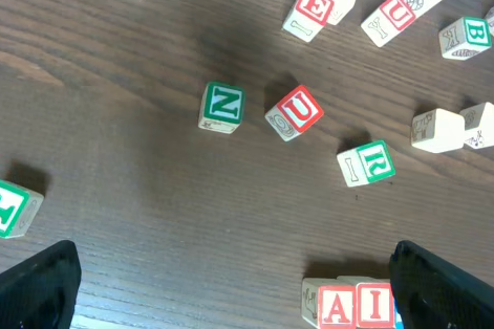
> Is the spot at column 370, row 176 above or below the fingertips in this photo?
The spot at column 370, row 176 appears above the fingertips in the photo.
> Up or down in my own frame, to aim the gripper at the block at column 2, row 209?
In the tool frame, pointing straight at the block at column 2, row 209 requires the gripper to move down.
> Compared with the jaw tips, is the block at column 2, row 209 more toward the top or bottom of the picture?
The block at column 2, row 209 is nearer the top of the picture than the jaw tips.
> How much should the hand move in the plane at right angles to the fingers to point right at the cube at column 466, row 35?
The move is 22.4 cm right and 2.1 cm up.
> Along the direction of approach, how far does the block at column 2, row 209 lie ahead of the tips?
9.7 cm.
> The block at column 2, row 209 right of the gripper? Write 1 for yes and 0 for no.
0
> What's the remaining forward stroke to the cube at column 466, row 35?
26.5 cm forward.
